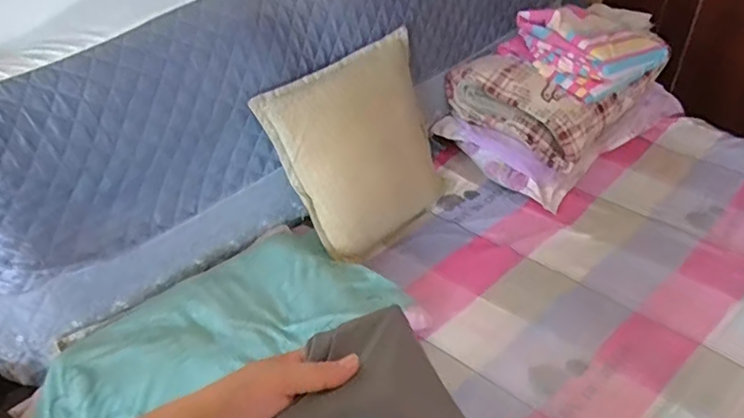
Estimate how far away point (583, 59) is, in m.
1.442
